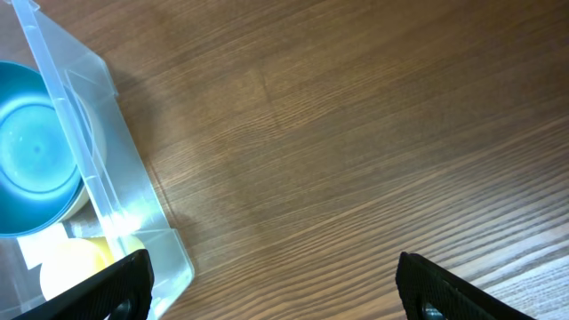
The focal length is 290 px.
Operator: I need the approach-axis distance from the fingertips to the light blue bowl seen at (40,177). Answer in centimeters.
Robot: 25.7 cm.
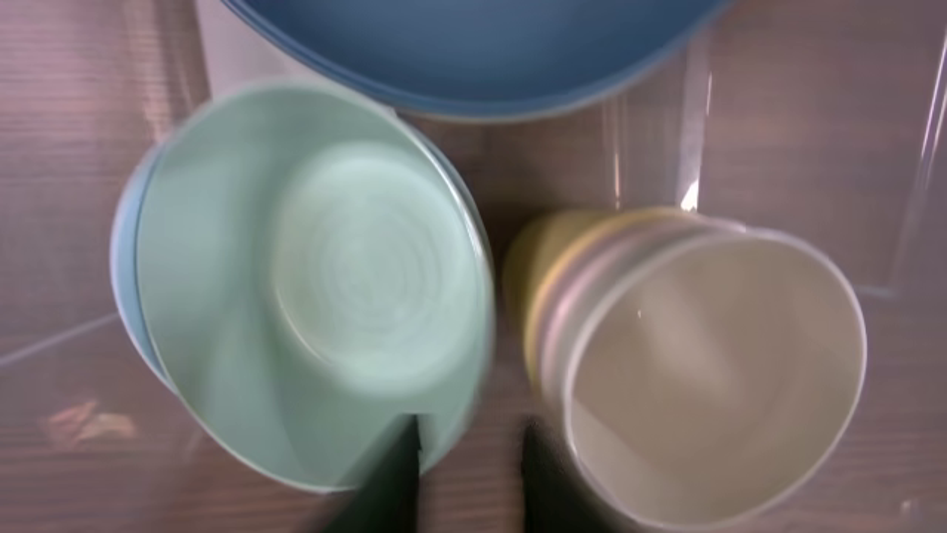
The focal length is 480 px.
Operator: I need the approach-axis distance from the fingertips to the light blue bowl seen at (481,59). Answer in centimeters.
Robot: 11.4 cm.
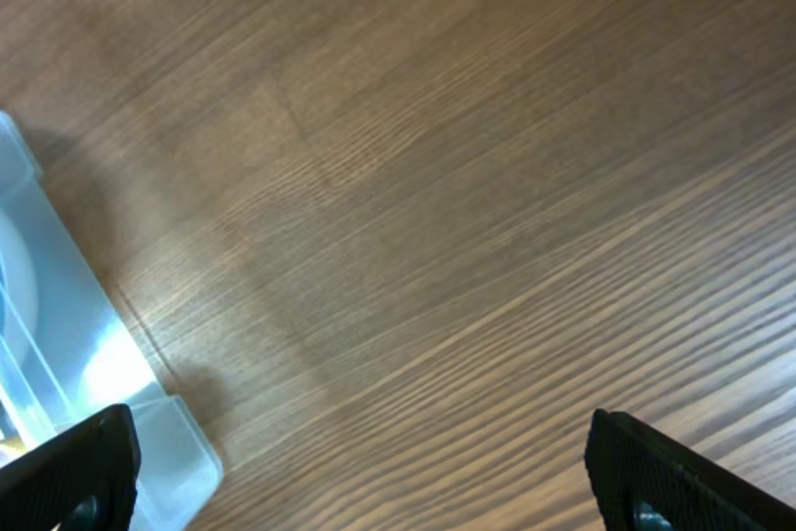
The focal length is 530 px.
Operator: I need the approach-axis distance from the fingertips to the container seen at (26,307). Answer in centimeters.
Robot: 18.6 cm.
